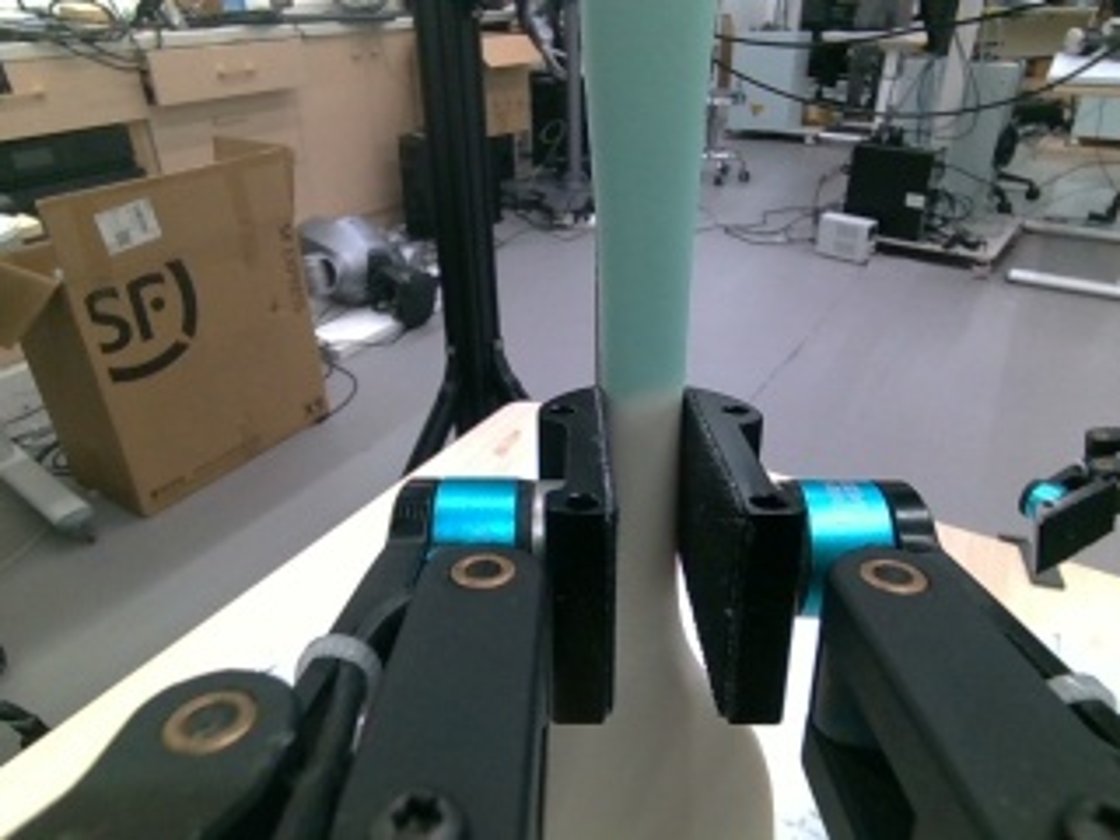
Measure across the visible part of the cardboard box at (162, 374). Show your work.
Actual size ~ 65.4 cm
Opposite edges: (116, 188), (191, 490)
Apparent size = sqrt((191 - 116)**2 + (490 - 188)**2) = 311 px
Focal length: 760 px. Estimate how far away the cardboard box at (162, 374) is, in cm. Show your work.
Depth = focal length * actual size / apparent size = 760 * 65.4 / 311 = 159.8 cm
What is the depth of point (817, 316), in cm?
259.1
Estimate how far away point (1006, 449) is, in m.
1.851
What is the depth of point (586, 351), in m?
2.421
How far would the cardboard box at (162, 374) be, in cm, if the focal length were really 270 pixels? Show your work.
Depth = focal length * actual size / apparent size = 270 * 65.4 / 311 = 56.8 cm
